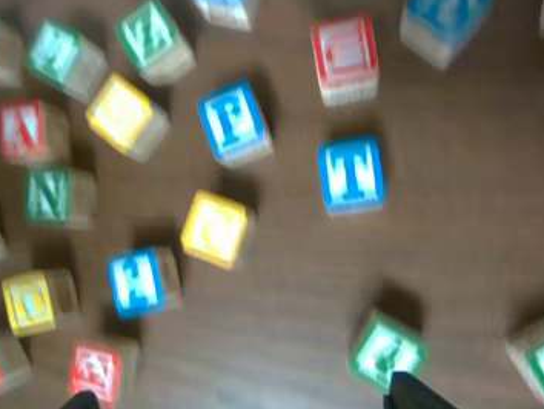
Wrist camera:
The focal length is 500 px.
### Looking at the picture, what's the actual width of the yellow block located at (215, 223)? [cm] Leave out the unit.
3.1

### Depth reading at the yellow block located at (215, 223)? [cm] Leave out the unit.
26.6

